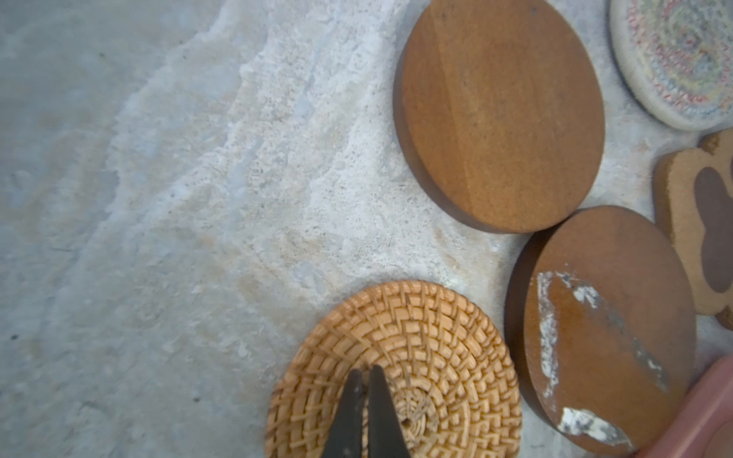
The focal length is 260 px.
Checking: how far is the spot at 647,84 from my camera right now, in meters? 0.145 meters
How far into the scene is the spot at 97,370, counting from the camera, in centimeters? 8.5 centimeters
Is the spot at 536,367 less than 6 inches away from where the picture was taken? yes
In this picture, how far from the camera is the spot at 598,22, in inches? 5.8 inches
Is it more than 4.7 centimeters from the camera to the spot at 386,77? yes
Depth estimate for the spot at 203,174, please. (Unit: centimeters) 9.5 centimeters
